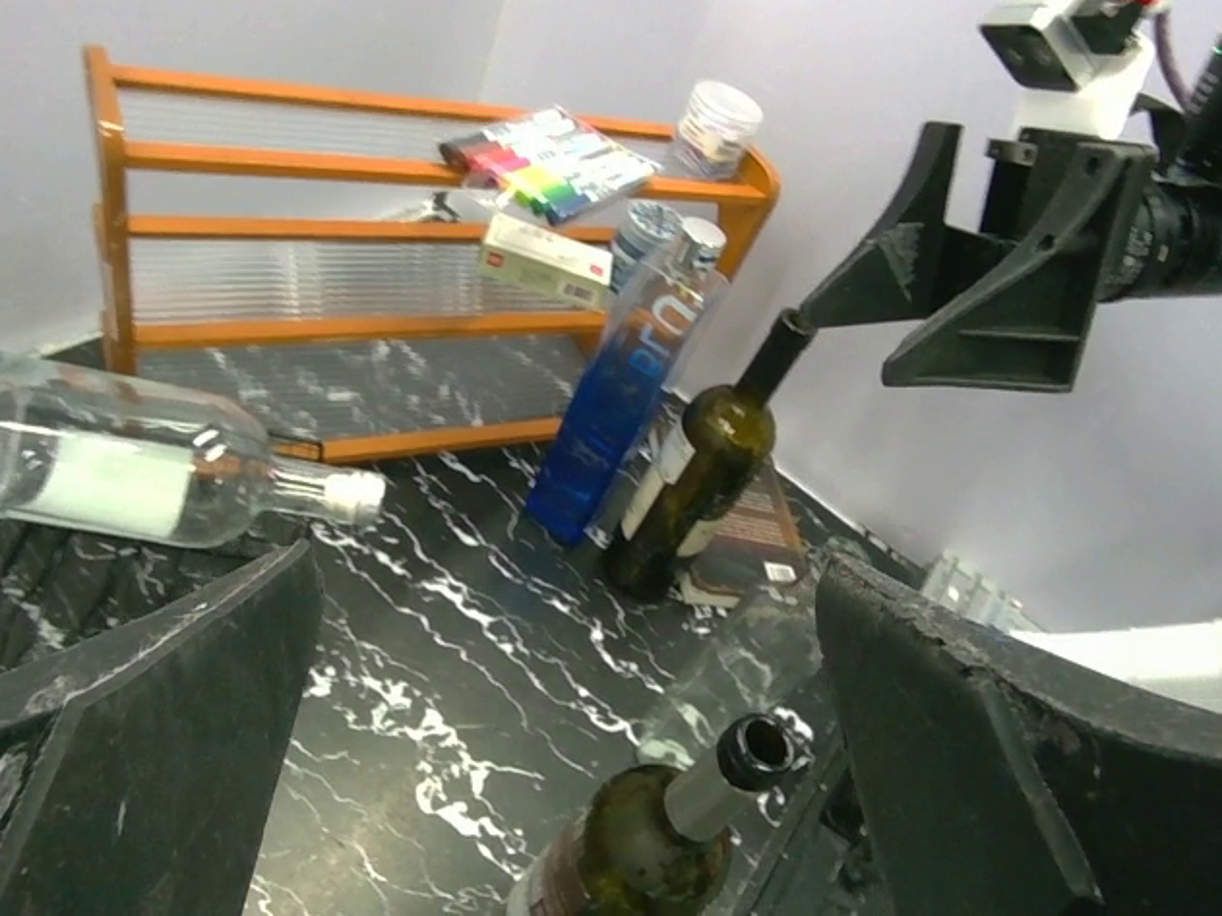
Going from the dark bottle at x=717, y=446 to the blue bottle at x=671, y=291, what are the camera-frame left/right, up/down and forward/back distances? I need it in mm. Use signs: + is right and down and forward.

-38, -108, -34

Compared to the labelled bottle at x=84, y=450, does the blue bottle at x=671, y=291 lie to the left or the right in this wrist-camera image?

right

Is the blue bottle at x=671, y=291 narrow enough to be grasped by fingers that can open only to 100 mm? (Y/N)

Y

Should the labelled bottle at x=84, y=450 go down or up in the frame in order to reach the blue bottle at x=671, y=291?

up

